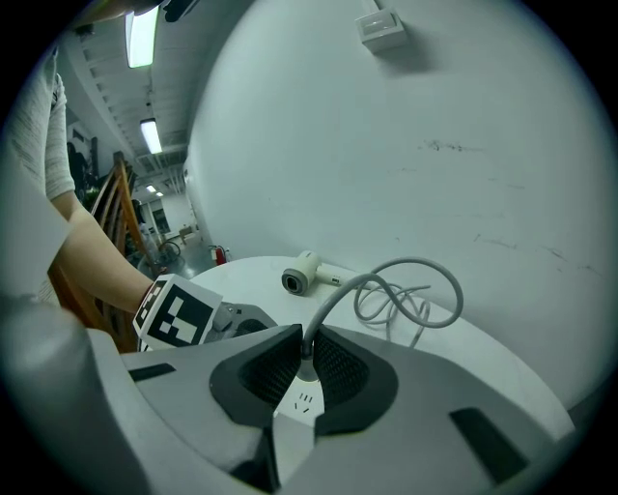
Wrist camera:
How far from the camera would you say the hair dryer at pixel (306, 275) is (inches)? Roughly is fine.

It's roughly 13 inches from the lens.

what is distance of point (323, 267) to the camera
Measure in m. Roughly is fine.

It's about 0.38 meters away.

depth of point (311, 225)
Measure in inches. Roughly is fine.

About 19 inches from the camera.

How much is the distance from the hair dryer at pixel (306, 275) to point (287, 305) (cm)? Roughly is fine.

They're about 9 centimeters apart.

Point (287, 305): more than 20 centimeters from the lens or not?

yes

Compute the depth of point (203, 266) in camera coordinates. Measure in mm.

Depth: 2434 millimeters.

